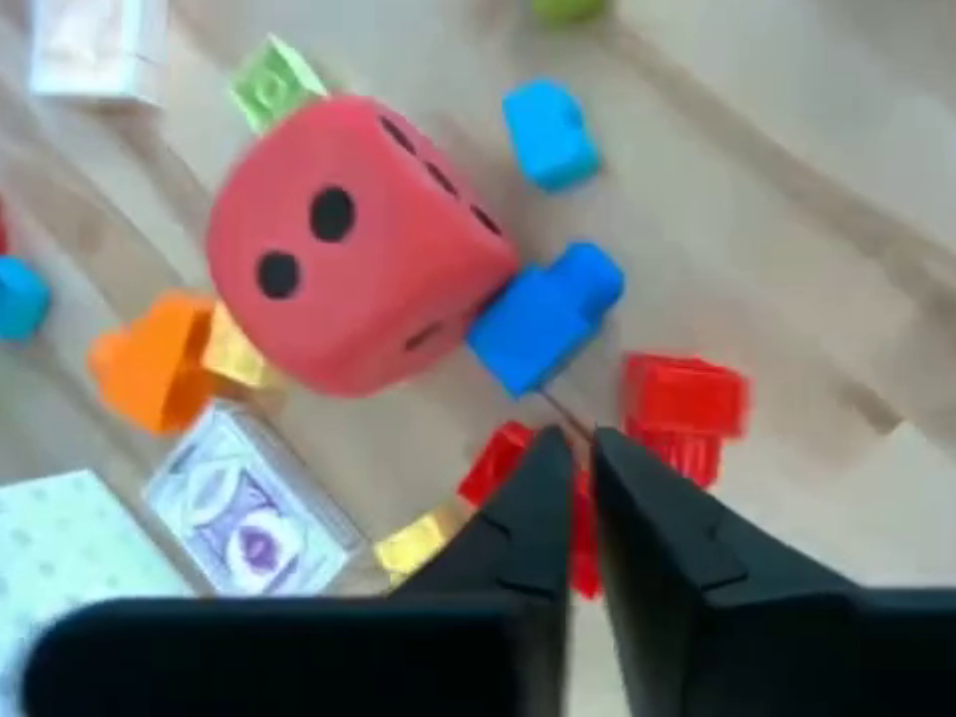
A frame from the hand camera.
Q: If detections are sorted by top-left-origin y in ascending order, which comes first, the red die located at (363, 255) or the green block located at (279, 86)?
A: the green block
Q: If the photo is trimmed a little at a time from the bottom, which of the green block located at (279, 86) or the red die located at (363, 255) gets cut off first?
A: the red die
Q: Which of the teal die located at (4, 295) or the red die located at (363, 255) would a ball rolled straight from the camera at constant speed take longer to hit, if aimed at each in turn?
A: the teal die
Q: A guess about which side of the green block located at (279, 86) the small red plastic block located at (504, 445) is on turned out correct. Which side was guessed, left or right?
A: right
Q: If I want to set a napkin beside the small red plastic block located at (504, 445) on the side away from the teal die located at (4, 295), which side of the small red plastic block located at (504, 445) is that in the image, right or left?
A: right
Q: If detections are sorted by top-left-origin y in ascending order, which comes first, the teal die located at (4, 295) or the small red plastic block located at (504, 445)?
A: the teal die
